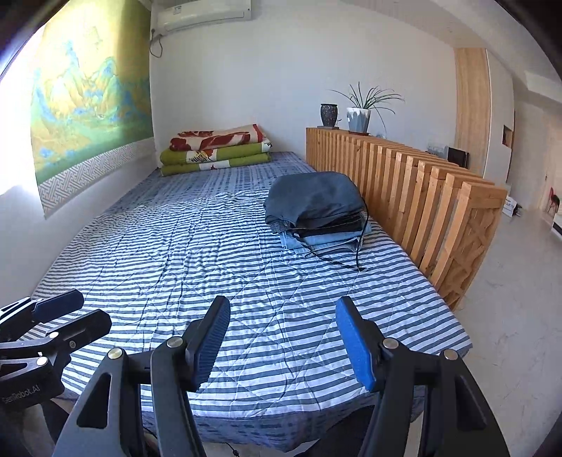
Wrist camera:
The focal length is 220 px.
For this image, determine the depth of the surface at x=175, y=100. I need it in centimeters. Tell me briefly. That's 142 cm.
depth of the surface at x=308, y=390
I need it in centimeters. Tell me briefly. About 25 cm.
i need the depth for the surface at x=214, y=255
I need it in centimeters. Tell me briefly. 54 cm.
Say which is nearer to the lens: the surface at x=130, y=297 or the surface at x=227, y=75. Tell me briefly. The surface at x=130, y=297.
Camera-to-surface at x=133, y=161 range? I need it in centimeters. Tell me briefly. Roughly 123 cm.
